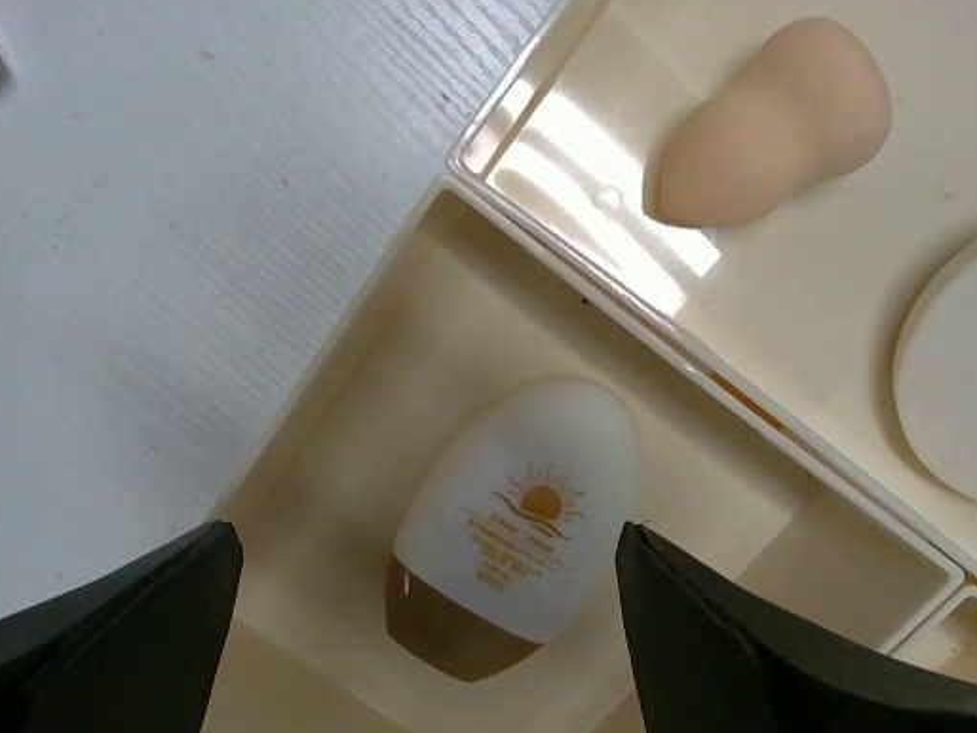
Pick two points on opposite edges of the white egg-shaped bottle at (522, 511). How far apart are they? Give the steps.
True size ≈ 10.0 cm
Opposite edges: (442, 673), (588, 381)
Size in pixels = sqrt((588 - 442)^2 + (673 - 381)^2) = 326 px
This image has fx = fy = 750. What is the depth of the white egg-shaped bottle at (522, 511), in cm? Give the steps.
Depth = focal length * true size / size in pixels = 750 * 10.0 / 326 = 23.0 cm
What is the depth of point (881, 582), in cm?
18.6
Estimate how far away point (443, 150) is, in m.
0.216
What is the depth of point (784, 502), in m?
0.235
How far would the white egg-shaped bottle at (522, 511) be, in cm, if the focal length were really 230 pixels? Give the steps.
Depth = focal length * true size / size in pixels = 230 * 10.0 / 326 = 7.1 cm
